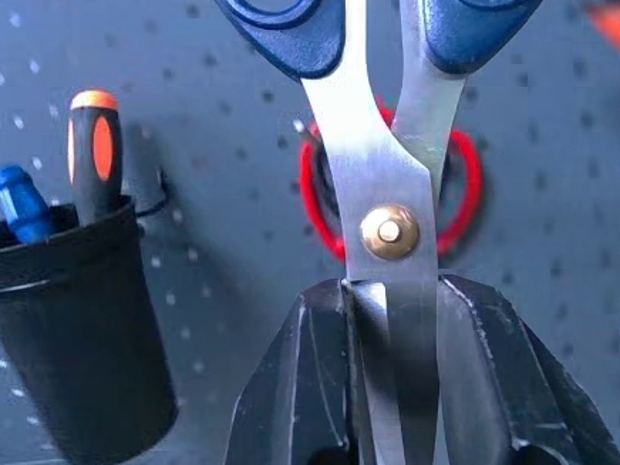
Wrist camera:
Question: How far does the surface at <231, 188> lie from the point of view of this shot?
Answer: 12 inches.

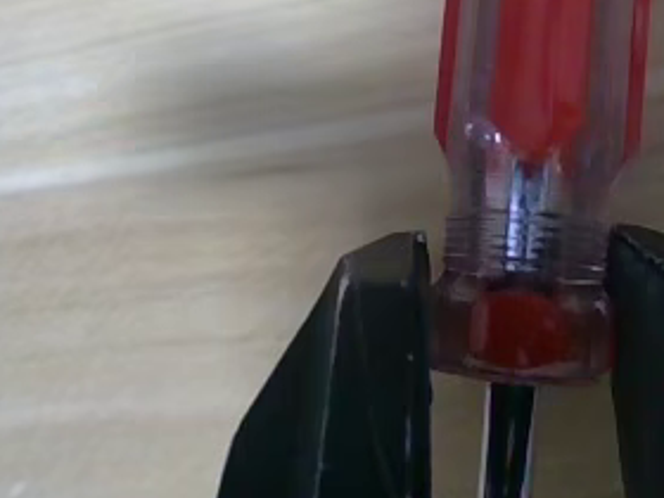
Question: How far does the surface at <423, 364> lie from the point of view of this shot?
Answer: 3 inches.

